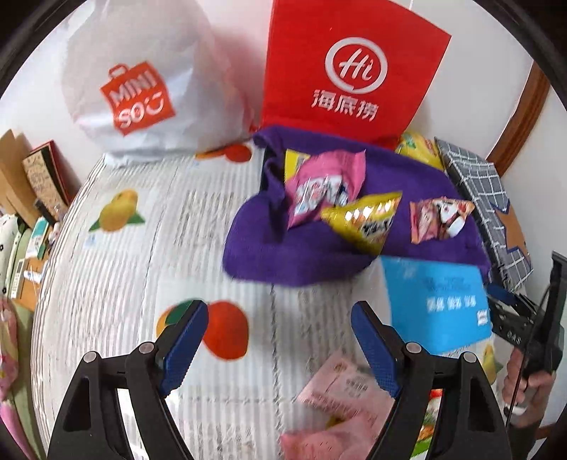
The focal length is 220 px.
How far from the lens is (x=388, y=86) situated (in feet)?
0.683

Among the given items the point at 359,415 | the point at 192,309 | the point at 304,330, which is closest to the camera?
the point at 192,309

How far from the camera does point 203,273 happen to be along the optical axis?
193 millimetres

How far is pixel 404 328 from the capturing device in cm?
13.0

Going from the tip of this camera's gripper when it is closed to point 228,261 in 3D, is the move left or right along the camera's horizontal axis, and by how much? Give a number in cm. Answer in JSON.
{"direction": "left", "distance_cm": 4.5}

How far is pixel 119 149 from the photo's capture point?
223 millimetres

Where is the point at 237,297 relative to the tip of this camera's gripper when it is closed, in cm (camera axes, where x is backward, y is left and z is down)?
(-5.6, 3.7, 1.0)

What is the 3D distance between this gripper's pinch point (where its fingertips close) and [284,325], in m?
0.059

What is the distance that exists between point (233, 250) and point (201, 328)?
9.4cm

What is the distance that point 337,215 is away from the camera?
0.576ft

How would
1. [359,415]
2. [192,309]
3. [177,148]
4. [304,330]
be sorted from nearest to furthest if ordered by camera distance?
[192,309]
[359,415]
[304,330]
[177,148]

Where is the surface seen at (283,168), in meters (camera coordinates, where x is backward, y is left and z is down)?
(-0.246, -0.005, -0.091)

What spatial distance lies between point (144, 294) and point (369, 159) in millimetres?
349

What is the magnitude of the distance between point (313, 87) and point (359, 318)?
0.905 ft

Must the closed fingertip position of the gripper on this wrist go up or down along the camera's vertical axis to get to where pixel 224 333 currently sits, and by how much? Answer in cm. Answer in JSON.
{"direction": "down", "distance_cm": 3.8}

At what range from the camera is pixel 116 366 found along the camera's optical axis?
57 mm

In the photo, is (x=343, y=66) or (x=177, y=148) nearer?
(x=343, y=66)

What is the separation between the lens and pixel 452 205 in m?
0.203

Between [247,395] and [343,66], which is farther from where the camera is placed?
[343,66]

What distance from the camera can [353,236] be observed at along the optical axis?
185 mm

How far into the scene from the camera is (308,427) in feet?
0.435

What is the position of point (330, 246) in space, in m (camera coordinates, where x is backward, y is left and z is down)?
(-0.221, -0.052, 0.000)

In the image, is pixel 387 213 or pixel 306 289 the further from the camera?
pixel 306 289

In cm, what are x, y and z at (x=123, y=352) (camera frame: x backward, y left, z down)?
(-14.0, 14.1, 9.6)

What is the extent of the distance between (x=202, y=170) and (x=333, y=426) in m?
0.316

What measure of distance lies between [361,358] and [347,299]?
0.193 ft

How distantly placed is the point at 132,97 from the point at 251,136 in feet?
0.640
